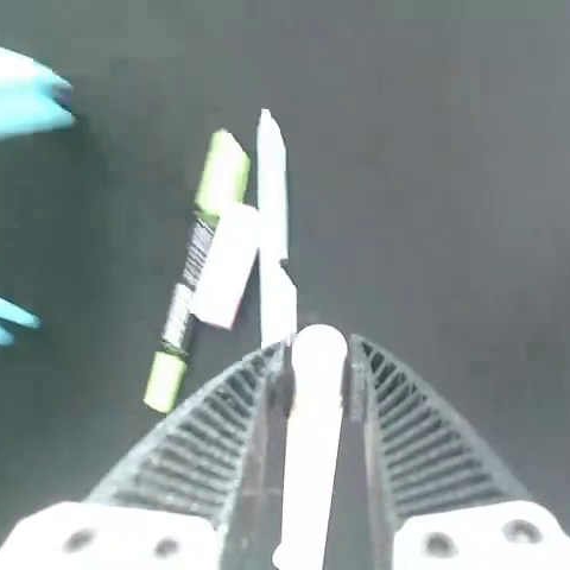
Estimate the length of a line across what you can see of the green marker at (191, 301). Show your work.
True size ≈ 14.3 cm
Edge pixels: (162, 412), (234, 140)
Size in pixels = √((234 - 162)² + (412 - 140)²) = 281 px
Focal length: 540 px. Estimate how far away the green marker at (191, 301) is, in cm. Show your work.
Depth = focal length × true size / size in pixels = 540 × 14.3 / 281 = 27.5 cm
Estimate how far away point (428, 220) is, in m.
0.31
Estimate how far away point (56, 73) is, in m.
0.28
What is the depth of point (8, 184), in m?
0.27
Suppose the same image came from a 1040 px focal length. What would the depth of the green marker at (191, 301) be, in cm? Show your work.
Depth = focal length × true size / size in pixels = 1040 × 14.3 / 281 = 52.9 cm
